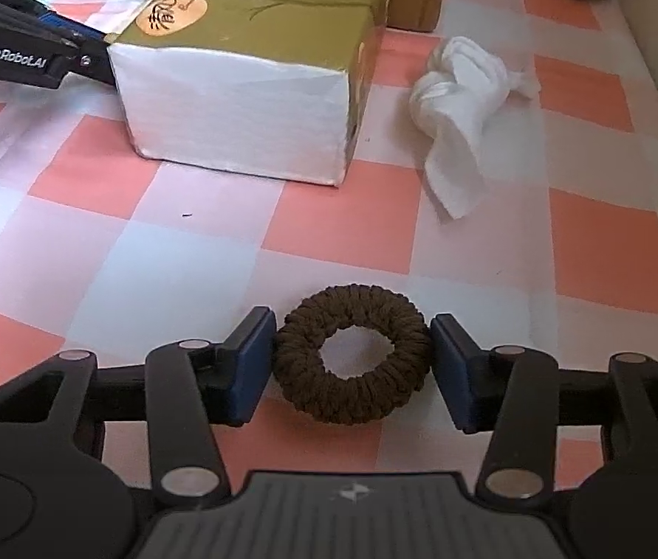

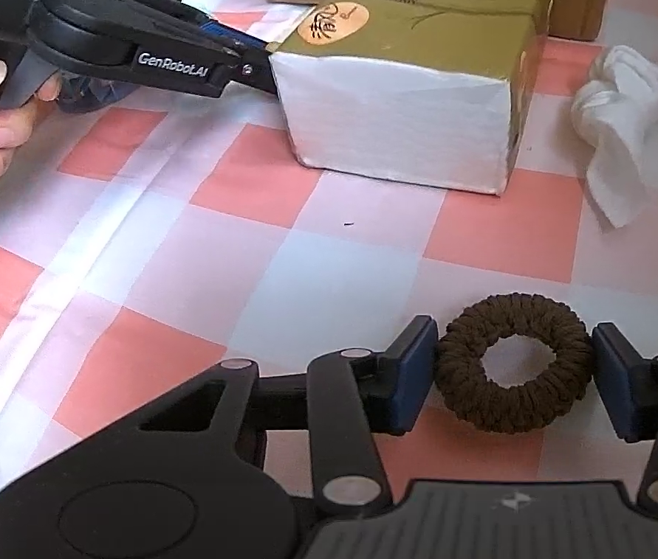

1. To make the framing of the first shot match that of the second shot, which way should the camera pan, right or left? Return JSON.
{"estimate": "left"}
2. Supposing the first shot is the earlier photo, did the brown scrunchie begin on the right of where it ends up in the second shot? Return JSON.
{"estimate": "no"}
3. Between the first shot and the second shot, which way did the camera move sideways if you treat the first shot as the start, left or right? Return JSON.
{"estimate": "left"}
